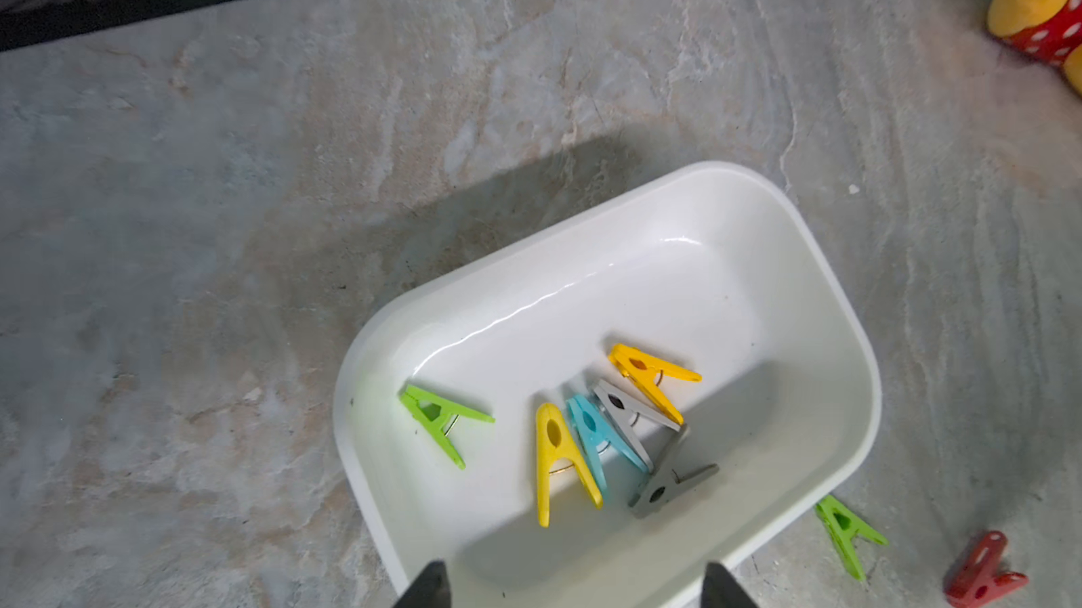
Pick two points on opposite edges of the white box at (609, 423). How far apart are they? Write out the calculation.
Actual size ≈ 25.0 cm
Edges: (377, 550), (845, 296)
Apparent size = √((845 − 377)² + (550 − 296)²) = 532 px
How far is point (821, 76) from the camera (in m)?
0.35
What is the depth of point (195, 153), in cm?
25.4
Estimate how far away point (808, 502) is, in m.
0.21
